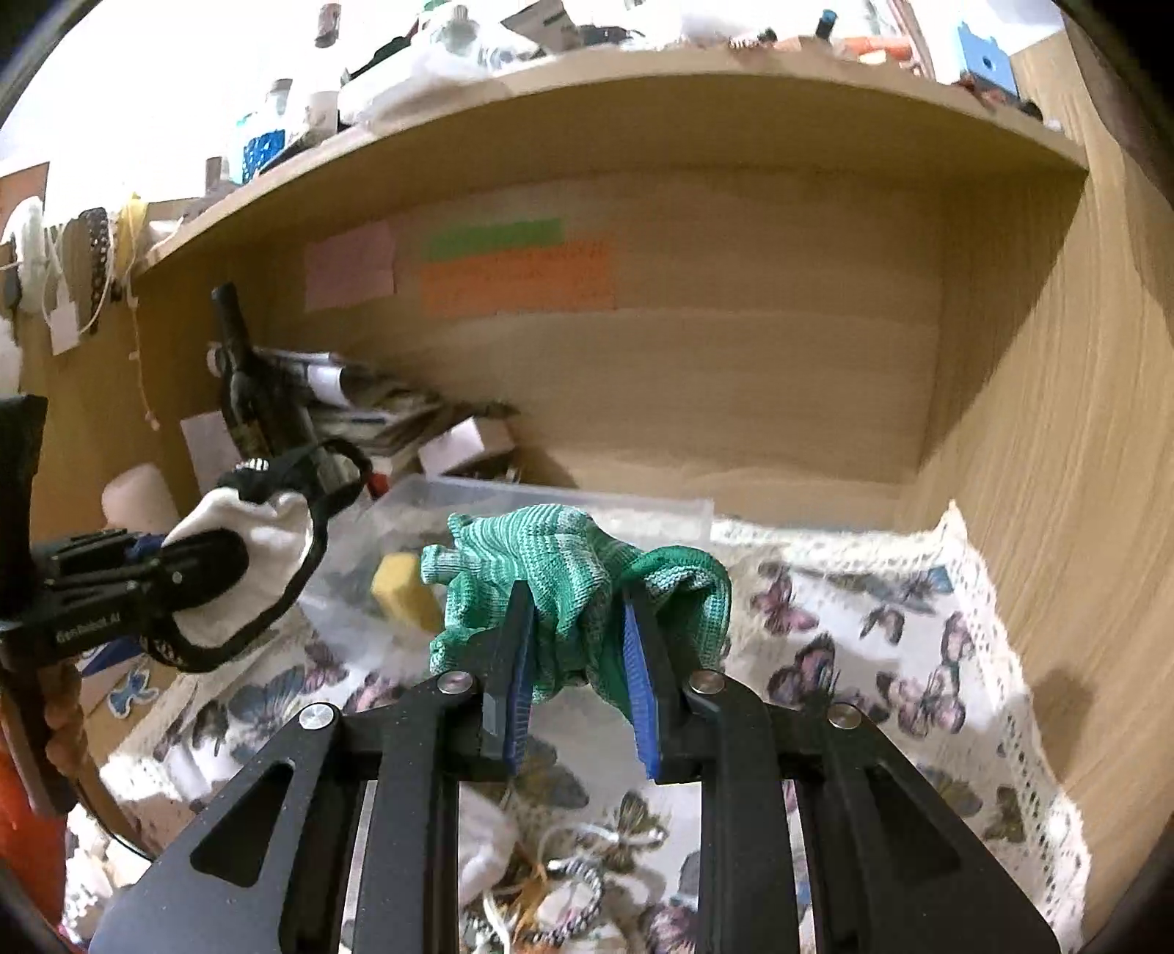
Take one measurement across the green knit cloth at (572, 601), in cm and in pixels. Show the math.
Physical size ≈ 5.2 cm
Edges: (546, 698), (594, 522)
Size in the image = sqrt((594 - 546)^2 + (698 - 522)^2) = 182 px
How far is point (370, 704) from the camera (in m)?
0.253
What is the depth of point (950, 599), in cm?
25.7
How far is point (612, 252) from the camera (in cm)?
36.6
